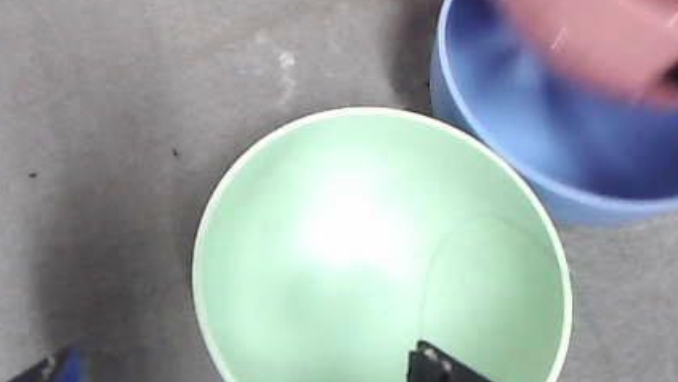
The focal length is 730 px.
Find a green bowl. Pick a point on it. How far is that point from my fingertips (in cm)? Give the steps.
Where the fingertips would meet: at (245, 367), depth ≈ 13.3 cm
Green bowl: at (379, 284), depth ≈ 35.9 cm
Ahead = object depth − fingertip depth = 35.9 − 13.3 = 22.6 cm
Right of the fingertips ≈ 6.6 cm
Down from the fingertips ≈ 0.5 cm
Straight-line distance = √(ahead² + right² + down²) = √(22.6² + 6.6² + 0.5²) = 23.5 cm
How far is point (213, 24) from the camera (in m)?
0.426
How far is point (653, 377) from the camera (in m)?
0.356
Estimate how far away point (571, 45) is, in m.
0.282
